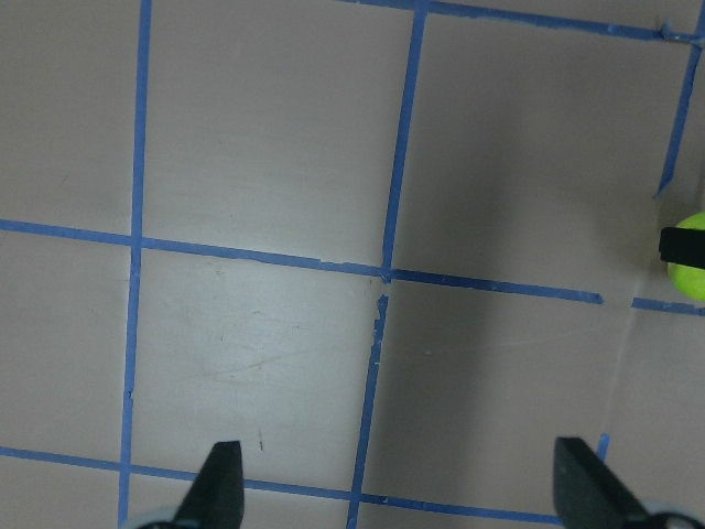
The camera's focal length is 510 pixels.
Q: distance between the point at (144, 452) and the point at (419, 505) (millimeters)? Straight line: 290 mm.
What's the camera depth reading for the point at (65, 323) (millimeters)? Approximately 506 mm.
Find the real distance, not the image one, between the point at (104, 381) and the point at (555, 375). (in millimeters) It comes to 451 mm.
